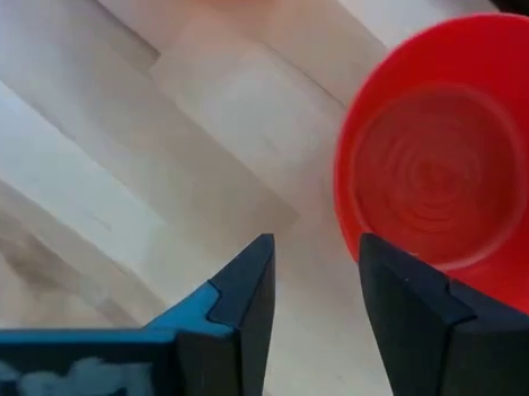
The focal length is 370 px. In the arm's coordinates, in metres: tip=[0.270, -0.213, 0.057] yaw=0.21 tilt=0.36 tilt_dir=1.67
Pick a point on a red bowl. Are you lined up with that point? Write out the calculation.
Red bowl: pixel (490, 159)
Spot straight below the gripper: (307, 228)
Error right in the picture: about 0.090 m
Error up in the picture: about 0.033 m
Picture right, in the arm's axes = (cos(yaw), sin(yaw)) = (cos(0.21), sin(0.21)) = (0.978, 0.208)
Picture up, in the arm's axes = (-sin(yaw), cos(yaw)) = (-0.208, 0.978)
Move = error right * picture right + error up * picture up = 0.090 * (0.978, 0.208) + 0.033 * (-0.208, 0.978) = (0.081, 0.051) m
New position = tip + move = (0.270, -0.213) + (0.081, 0.051) = (0.351, -0.162) m
Length of the move = sqrt(0.081^2 + 0.051^2) = 0.096 m
Lined up (within 0.02 m)? 0.096 >= 0.02, so no
